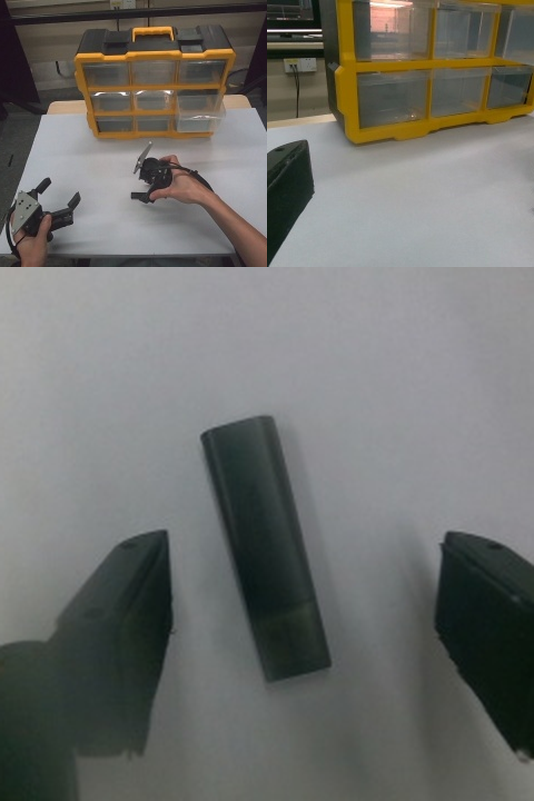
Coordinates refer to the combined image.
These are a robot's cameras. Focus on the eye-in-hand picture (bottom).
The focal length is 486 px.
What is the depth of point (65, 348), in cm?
13.2
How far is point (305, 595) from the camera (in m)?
0.114
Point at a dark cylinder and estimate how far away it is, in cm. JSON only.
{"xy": [263, 544], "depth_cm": 11.5}
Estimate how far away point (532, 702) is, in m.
0.069
